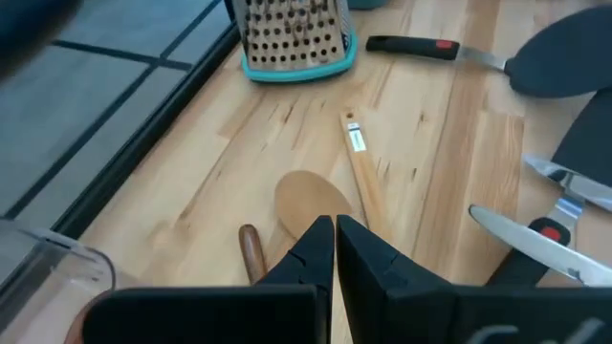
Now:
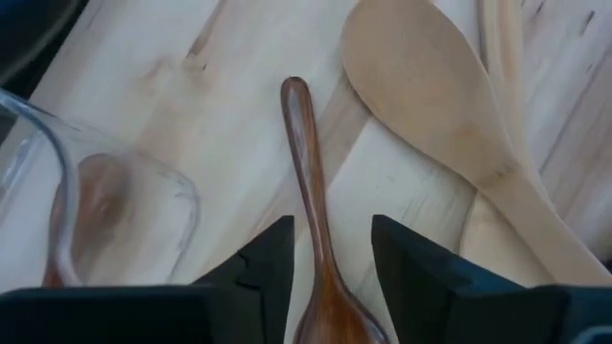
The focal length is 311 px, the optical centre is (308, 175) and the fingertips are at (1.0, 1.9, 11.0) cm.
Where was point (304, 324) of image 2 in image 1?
out of view
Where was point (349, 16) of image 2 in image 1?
[276, 188]
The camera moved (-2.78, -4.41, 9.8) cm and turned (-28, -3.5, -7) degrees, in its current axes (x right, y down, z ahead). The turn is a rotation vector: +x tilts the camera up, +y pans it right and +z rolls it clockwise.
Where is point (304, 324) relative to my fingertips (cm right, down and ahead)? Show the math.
In image 1: out of view, so can't triangulate
Estimated depth ≈ 17.1 cm
Right of the camera = (x - centre x) * depth / focal length = (304 - 308) * 17.1 / 311 = -0.2 cm
Down from the camera = (y - centre y) * depth / focal length = (324 - 175) * 17.1 / 311 = 8.2 cm
From the fingertips = (right, down, depth) - fingertips = (-0.2, 8.2, 17.1) - (1.0, 1.9, 11.0) = (-1.2, 6.3, 6.1) cm
Between the fingers? no
